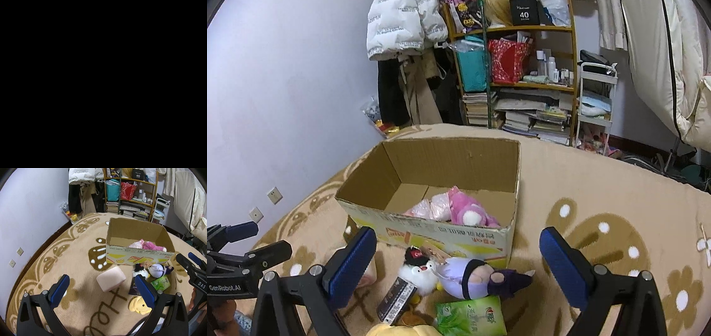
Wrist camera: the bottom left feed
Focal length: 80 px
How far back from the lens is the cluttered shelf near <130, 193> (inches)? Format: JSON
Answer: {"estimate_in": 31}
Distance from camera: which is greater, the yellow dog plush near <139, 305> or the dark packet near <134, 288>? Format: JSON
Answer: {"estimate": "dark packet"}
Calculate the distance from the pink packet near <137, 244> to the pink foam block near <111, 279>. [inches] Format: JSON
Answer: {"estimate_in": 7}
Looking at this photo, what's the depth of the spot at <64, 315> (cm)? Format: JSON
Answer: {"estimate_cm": 18}
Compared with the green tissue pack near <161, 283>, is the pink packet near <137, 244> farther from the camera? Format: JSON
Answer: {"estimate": true}
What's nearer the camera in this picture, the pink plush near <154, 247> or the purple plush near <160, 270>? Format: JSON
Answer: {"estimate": "purple plush"}
